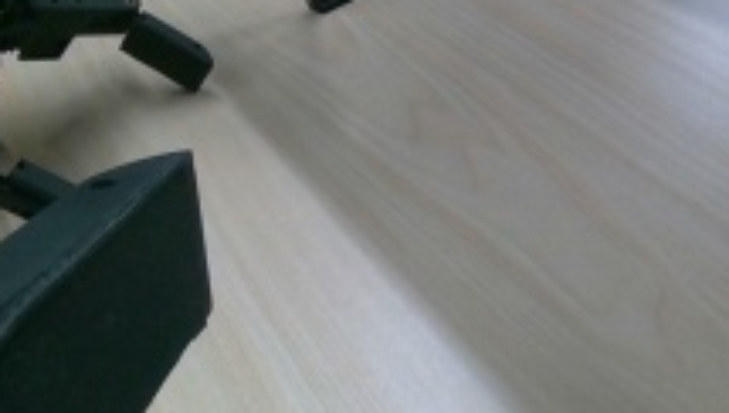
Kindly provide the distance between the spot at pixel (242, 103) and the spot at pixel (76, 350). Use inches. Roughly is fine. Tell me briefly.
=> About 11 inches, straight-line.
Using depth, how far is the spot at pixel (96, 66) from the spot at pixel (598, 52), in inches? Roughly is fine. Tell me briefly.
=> My estimate is 10 inches.
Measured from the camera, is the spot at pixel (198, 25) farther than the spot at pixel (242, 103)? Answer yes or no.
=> yes
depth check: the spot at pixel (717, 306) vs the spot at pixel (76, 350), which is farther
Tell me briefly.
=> Farther: the spot at pixel (717, 306)
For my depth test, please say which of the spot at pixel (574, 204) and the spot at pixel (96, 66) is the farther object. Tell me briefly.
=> The spot at pixel (96, 66), it's more distant.
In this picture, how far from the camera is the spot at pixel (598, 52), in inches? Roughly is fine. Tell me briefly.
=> It's roughly 13 inches from the lens.
